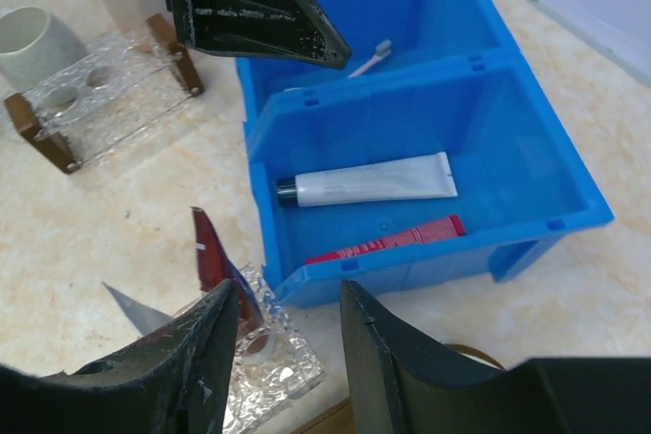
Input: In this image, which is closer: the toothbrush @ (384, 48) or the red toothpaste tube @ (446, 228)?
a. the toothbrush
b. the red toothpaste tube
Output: b
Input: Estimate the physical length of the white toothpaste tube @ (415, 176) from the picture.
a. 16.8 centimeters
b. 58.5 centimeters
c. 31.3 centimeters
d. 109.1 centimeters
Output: a
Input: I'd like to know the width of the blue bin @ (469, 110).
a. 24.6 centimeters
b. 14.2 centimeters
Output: a
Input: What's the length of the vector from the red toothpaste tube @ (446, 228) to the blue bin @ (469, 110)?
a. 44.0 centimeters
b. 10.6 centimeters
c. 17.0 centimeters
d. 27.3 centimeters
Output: b
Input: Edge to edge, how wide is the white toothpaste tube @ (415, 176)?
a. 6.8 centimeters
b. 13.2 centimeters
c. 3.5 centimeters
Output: c
